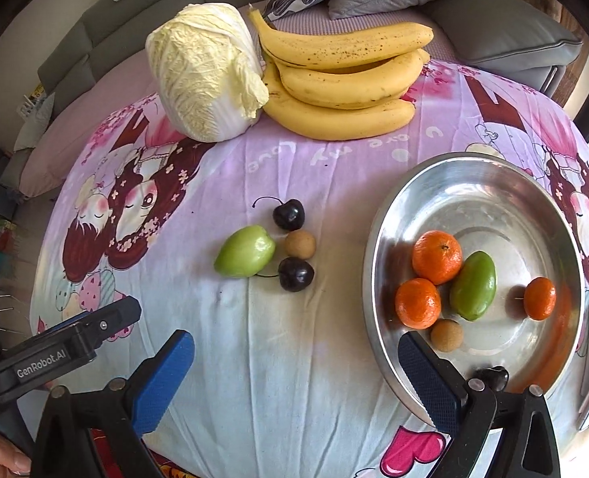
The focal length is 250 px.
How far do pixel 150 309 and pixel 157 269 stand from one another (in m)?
0.044

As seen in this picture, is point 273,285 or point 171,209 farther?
point 171,209

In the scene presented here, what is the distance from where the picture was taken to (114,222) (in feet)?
0.942

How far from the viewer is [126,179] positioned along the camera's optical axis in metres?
0.303

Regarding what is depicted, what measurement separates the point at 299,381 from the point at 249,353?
0.159 feet

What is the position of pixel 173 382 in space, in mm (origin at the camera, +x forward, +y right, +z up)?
(77, -49, -56)

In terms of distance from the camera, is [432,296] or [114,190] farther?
[114,190]

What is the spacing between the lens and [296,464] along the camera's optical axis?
0.142m

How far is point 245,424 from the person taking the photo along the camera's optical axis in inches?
6.49

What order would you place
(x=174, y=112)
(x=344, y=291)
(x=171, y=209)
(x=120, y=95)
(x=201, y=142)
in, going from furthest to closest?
(x=120, y=95)
(x=201, y=142)
(x=171, y=209)
(x=174, y=112)
(x=344, y=291)

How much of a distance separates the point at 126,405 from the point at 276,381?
145mm

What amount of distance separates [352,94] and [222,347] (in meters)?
0.262

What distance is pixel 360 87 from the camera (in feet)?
0.648

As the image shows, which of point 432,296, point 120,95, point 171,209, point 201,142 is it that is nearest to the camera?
point 432,296

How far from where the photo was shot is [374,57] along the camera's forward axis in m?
0.184

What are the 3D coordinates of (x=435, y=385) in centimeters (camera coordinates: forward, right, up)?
(6.6, 5.1, -5.1)

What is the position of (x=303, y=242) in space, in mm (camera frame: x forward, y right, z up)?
(199, 7, -3)

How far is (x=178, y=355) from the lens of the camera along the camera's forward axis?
0.085m

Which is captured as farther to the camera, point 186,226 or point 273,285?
point 186,226

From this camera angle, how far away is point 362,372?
0.164 m

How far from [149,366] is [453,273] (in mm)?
192

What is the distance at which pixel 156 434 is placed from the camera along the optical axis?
17.1 cm

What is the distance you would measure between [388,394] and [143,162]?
40.7 centimetres
